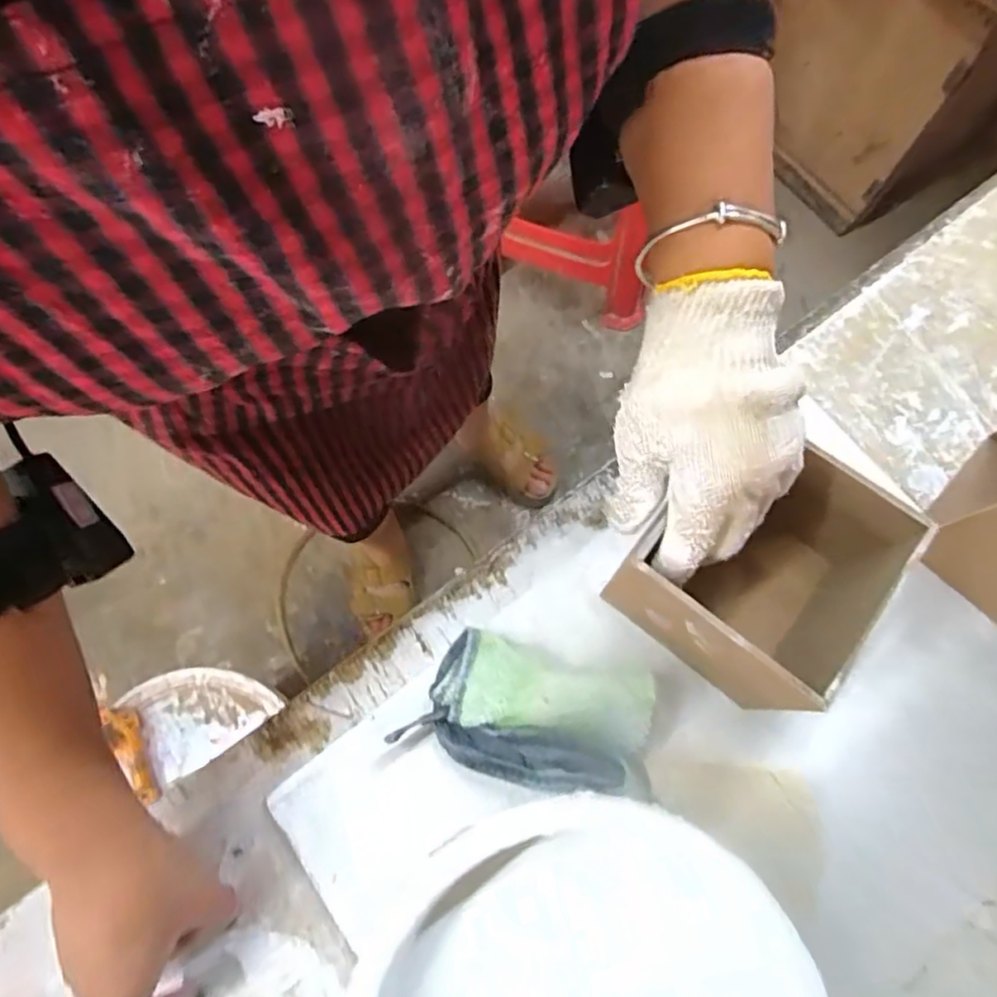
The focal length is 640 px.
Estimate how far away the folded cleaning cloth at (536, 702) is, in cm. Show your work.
Opposite edges: (397, 729), (649, 797)
Real size: about 15.5 cm
Size in pixels = sqrt((649 - 397)^2 + (797 - 729)^2) = 261 px
Depth = focal length * real size / size in pixels = 640 * 15.5 / 261 = 38.0 cm
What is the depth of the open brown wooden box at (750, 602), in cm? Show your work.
Opposite edges: (849, 465), (705, 680)
Real size: about 14.9 cm
Size in pixels = sqrt((849 - 705)^2 + (680 - 465)^2) = 259 px
Depth = focal length * real size / size in pixels = 640 * 14.9 / 259 = 36.8 cm
